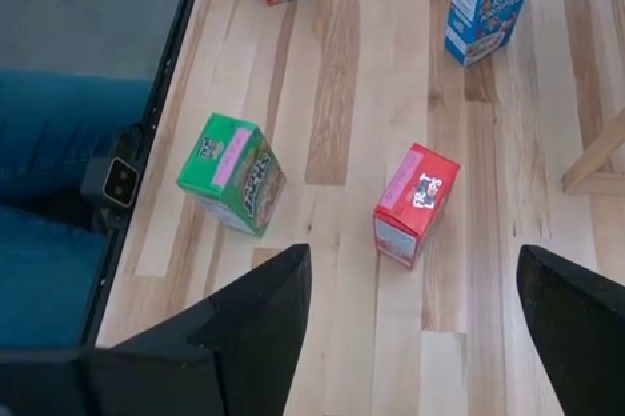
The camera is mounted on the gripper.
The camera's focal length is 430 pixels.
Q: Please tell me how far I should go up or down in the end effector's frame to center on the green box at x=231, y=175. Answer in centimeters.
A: For the arm to point straight at the green box at x=231, y=175, its up/down shift in the tool frame is 5.7 cm down.
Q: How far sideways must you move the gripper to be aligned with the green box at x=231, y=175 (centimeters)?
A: For the green box at x=231, y=175: 13.2 cm to the left.
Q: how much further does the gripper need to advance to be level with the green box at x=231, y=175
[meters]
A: I'd say 0.243 m.
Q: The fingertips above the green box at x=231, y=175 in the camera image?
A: No.
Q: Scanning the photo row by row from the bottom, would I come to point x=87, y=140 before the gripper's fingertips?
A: No.
